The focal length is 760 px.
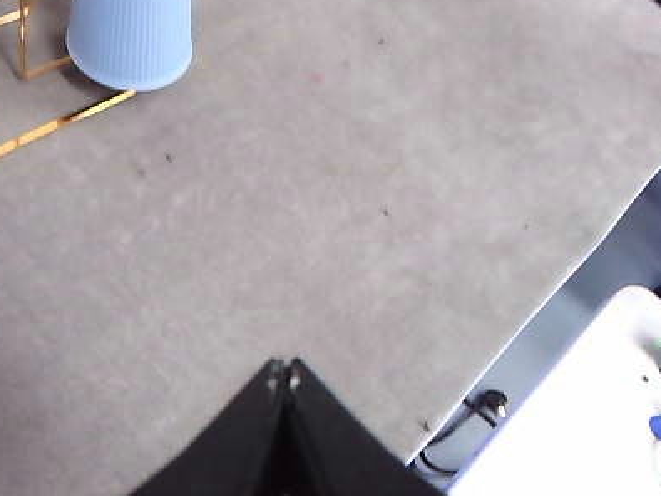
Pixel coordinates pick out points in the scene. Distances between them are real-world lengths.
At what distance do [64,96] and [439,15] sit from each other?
37.0 centimetres

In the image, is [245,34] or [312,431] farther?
[245,34]

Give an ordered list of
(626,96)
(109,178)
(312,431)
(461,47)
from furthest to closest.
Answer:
(626,96), (461,47), (109,178), (312,431)

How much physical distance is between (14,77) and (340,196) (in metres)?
0.246

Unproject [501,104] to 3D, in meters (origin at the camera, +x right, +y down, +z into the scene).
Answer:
(0.152, -0.128, 0.687)

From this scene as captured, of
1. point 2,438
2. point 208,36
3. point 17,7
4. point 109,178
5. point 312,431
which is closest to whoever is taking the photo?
point 312,431

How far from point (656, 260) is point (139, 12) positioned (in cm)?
179.5

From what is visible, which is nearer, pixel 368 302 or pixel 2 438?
pixel 2 438

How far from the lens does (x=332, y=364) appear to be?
48.9cm

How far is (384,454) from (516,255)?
520mm

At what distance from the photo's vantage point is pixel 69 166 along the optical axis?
0.493m

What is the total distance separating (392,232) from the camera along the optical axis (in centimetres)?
56.5

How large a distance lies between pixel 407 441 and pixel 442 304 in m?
0.109

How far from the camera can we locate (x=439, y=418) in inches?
19.60

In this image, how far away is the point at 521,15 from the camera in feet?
2.533

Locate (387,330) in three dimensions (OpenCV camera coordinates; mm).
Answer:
(38, 56, 518)

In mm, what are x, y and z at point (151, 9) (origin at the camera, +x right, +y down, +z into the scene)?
(-107, -143, 447)

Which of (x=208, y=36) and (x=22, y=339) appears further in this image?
(x=208, y=36)

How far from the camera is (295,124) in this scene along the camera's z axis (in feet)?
1.917

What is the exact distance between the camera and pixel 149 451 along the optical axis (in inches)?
16.50

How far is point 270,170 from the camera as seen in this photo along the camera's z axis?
1.814 ft

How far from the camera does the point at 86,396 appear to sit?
0.422 metres

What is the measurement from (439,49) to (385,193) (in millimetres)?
188
